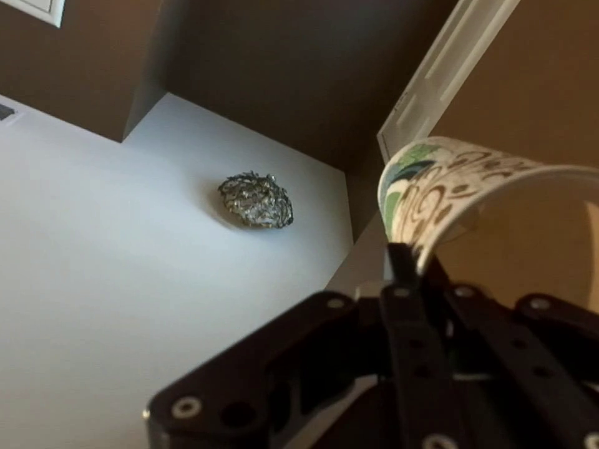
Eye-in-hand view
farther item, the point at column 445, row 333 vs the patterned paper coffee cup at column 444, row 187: The patterned paper coffee cup at column 444, row 187.
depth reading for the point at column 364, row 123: 2.77 m.
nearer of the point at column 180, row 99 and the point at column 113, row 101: The point at column 113, row 101.
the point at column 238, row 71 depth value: 2.67 m.
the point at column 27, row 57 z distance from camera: 2.34 m.
